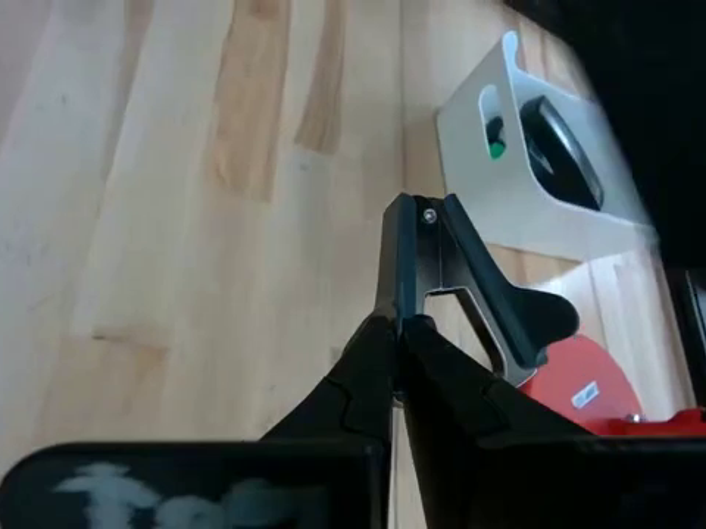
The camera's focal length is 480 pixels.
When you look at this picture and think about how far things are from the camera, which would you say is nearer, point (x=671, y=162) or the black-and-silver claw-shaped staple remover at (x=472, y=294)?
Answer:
point (x=671, y=162)
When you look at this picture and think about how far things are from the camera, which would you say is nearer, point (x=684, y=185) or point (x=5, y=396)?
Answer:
point (x=684, y=185)
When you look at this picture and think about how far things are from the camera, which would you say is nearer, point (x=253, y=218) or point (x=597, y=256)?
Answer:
point (x=253, y=218)
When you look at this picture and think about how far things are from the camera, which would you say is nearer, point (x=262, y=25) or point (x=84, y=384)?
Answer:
point (x=84, y=384)
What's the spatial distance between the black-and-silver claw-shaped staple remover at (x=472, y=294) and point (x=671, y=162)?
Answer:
~53 mm
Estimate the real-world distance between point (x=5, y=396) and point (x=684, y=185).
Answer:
~240 mm
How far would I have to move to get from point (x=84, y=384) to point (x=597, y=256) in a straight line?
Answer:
~395 mm
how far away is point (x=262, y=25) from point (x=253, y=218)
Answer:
~149 mm
